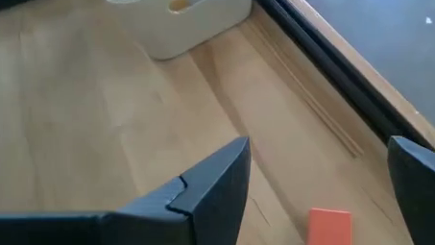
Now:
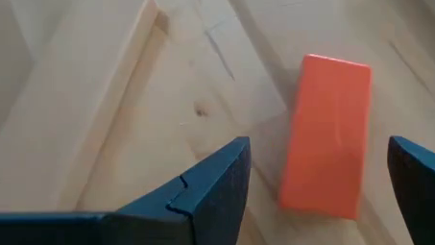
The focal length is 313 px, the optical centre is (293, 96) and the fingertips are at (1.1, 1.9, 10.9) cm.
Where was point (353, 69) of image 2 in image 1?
[340, 215]
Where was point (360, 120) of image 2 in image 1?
out of view
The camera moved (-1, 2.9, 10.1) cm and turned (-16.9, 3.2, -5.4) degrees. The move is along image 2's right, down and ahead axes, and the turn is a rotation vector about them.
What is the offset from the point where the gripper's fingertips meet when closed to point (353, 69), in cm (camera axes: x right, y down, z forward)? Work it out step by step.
In image 1: (340, 215)
Lens distortion: small
Without the rotation = (340, 215) rotated by (16.9, -3.2, 5.4) degrees = (313, 120)
Disparity in y = 120 − 69 = 51 px
Pixels from centre = 120 − 96 = 24 px
Depth = (focal length × move down − pixels from centre × move ahead) / disparity = (313 × 2.9 − 24 × 10.1) / 51 = (907.7 − 242.4) / 51 = 665.3 / 51 = 13.0 cm
Right of the camera = (x − centre x) × depth / focal length = (353 − 293) × 13.0 / 313 = 2.5 cm
Down from the camera = (y − centre y) × depth / focal length = (69 − 96) × 13.0 / 313 = -1.1 cm
From the fingertips = (right, down, depth) − fingertips = (2.5, -1.1, 13.0) − (1.1, 1.9, 10.9) = (1.4, -3.0, 2.1) cm
Would closing now pinch that exact spot? no
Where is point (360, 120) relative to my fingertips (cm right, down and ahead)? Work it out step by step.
In image 1: out of view, so can't triangulate
Depth by eye ≈ 12.1 cm
Right of the camera = (x − centre x) × depth / focal length = (360 − 293) × 12.1 / 313 = 2.6 cm
Down from the camera = (y − centre y) × depth / focal length = (120 − 96) × 12.1 / 313 = 0.9 cm
From the fingertips = (right, down, depth) − fingertips = (2.6, 0.9, 12.1) − (1.1, 1.9, 10.9) = (1.5, -1.0, 1.2) cm
Would closing now pinch that exact spot? maybe
